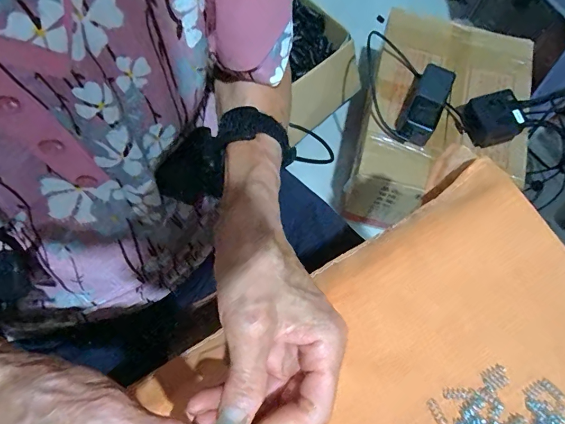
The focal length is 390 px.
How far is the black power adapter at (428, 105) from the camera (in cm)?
67.9
